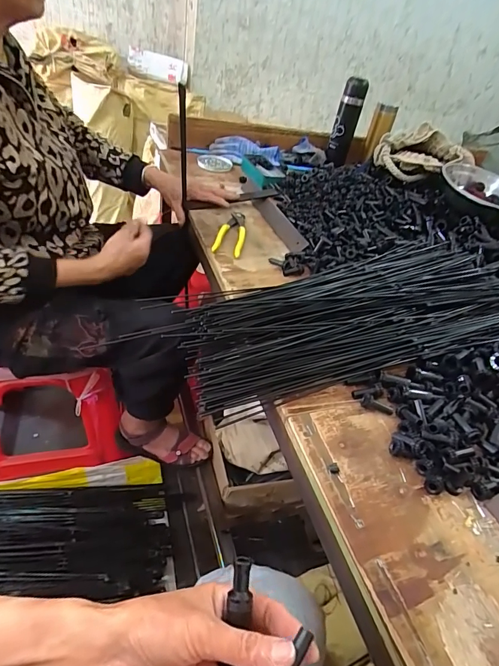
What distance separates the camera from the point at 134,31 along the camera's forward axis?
220.9 centimetres

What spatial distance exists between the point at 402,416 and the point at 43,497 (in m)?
0.922

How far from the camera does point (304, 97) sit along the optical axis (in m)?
2.374

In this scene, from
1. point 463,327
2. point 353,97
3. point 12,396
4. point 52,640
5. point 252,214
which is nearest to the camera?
point 52,640

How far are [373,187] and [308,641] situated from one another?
0.915 meters

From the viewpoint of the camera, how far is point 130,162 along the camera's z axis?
860 millimetres

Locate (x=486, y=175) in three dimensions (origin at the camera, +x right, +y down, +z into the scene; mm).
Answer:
(562, -374, 942)

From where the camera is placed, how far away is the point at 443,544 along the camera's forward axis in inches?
14.79

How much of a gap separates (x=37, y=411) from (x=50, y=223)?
87.0 centimetres

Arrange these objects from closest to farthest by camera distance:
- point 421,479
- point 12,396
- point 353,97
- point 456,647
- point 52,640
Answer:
point 52,640 < point 456,647 < point 421,479 < point 353,97 < point 12,396

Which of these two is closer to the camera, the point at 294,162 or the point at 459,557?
the point at 459,557

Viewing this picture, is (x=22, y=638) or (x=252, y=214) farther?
(x=252, y=214)

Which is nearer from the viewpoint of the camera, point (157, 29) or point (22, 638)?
point (22, 638)

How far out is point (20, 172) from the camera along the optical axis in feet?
1.958

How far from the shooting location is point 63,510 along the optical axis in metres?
0.981

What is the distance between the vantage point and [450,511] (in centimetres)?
40.3

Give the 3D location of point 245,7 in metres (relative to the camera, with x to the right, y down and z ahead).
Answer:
(-0.023, -1.684, 2.059)

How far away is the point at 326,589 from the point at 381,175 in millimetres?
1048

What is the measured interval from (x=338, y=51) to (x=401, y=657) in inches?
107.72

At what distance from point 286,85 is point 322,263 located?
6.879 ft

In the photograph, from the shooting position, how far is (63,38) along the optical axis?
67.76 inches

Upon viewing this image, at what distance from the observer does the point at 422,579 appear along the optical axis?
34.9 centimetres

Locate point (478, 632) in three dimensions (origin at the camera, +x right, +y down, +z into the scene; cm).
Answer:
(18.7, 24.5, 32.5)
